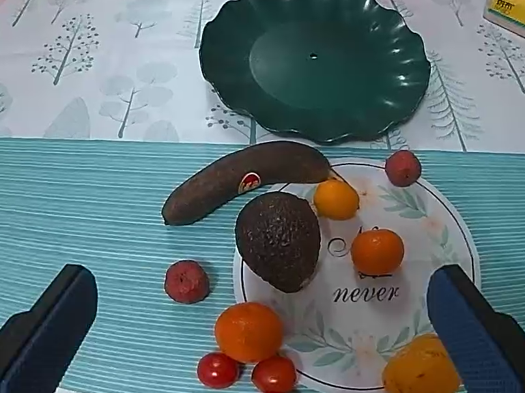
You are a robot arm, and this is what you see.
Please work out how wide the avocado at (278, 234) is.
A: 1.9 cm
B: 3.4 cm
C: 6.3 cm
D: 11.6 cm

C

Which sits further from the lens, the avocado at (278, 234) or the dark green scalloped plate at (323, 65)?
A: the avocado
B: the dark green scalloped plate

B

